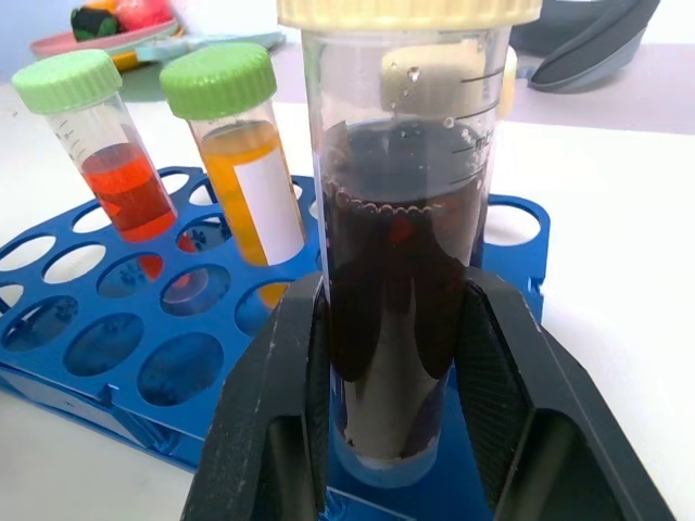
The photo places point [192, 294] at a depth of 17.1 cm.
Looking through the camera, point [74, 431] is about 17.7 cm away.
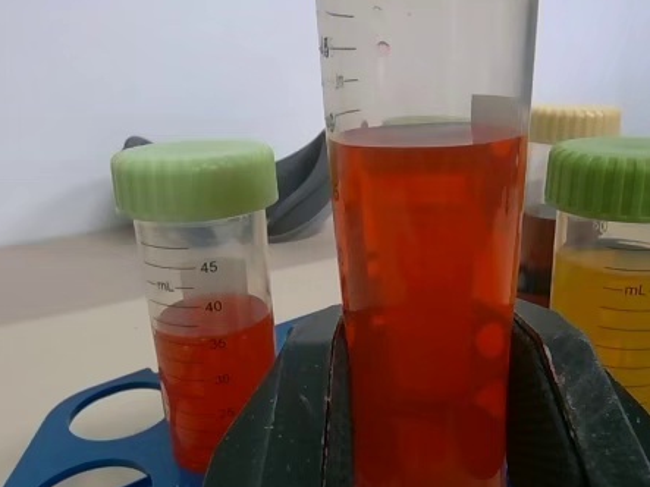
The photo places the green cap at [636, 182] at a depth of 11.0 cm.
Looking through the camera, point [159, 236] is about 12.5 cm away.
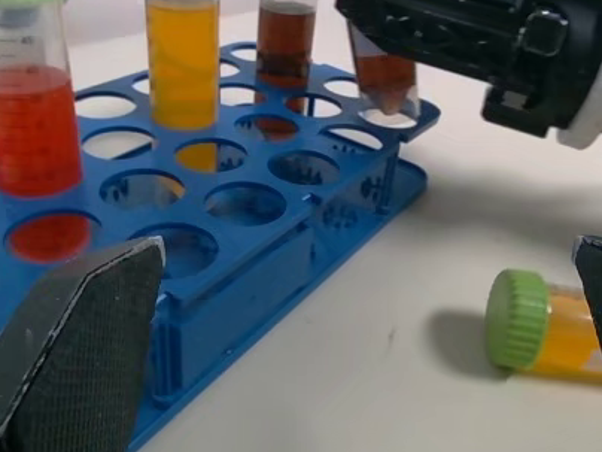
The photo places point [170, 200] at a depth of 21.2 cm.
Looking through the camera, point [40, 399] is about 6.2 cm away.
